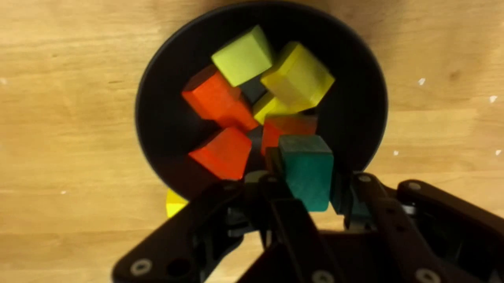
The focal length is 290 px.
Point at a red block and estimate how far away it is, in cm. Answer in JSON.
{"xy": [221, 155], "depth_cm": 23.6}
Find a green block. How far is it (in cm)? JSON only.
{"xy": [242, 59], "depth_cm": 20.0}
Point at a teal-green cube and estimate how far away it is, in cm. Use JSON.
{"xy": [307, 153], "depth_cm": 14.4}
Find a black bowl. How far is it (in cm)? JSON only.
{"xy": [172, 130], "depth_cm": 23.1}
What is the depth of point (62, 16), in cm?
21.5
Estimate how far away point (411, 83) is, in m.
0.251
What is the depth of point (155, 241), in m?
0.088
